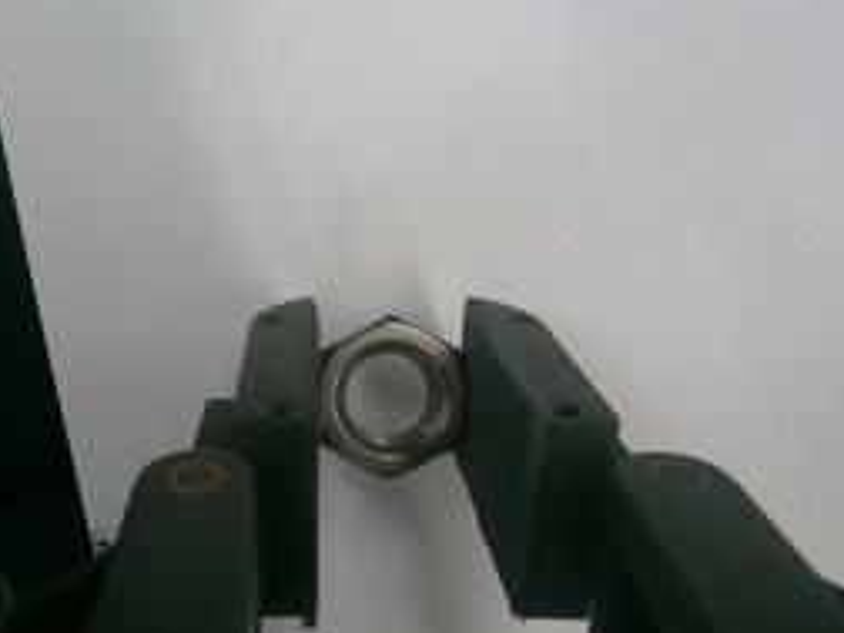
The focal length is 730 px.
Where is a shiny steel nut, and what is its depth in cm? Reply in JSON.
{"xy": [386, 457], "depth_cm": 9.3}
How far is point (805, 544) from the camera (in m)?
0.119
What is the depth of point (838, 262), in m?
0.122
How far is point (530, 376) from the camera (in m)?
0.081
